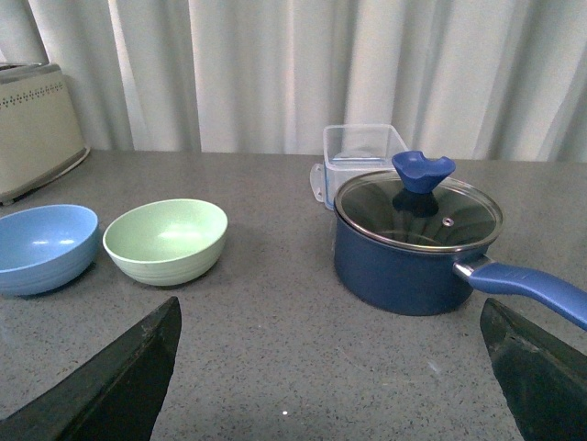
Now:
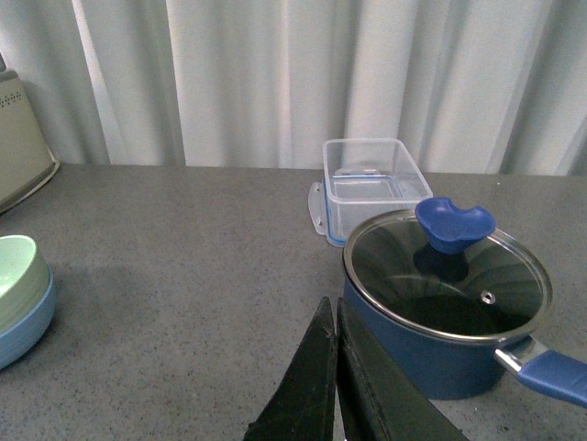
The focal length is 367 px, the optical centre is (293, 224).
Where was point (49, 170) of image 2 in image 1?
[82, 153]
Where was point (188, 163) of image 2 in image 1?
[203, 150]
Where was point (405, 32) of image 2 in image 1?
[396, 30]
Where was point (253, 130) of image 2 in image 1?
[262, 119]
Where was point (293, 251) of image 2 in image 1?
[296, 214]
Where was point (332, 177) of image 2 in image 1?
[332, 158]
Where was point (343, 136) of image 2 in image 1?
[342, 123]
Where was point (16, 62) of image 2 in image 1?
[59, 58]
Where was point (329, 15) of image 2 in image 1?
[329, 15]
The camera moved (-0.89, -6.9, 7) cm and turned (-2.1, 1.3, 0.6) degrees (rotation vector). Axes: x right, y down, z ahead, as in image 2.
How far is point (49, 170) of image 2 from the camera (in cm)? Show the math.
Match in image 1: (82, 153)
Lens distortion: small
Without the rotation = (82, 153) rotated by (2.1, -1.3, -0.6) degrees = (68, 140)
Parallax in y = 140 - 170 = -30 px
Pixels from centre = 140 - 224 = -84 px
Depth = (focal length · move down - pixels from centre · move ahead) / parallax = (367 · (-6.9) - (-84) · 7) / (-30) = (-2532.3 - (-588)) / (-30) = -1944.3 / (-30) = 64.8 cm
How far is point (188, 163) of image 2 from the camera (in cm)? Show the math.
Match in image 1: (203, 150)
Lens distortion: small
Without the rotation = (203, 150) rotated by (2.1, -1.3, -0.6) degrees = (192, 136)
Parallax in y = 136 - 163 = -27 px
Pixels from centre = 136 - 224 = -88 px
Depth = (focal length · move down - pixels from centre · move ahead) / parallax = (367 · (-6.9) - (-88) · 7) / (-27) = (-2532.3 - (-616)) / (-27) = -1916.3 / (-27) = 71.0 cm
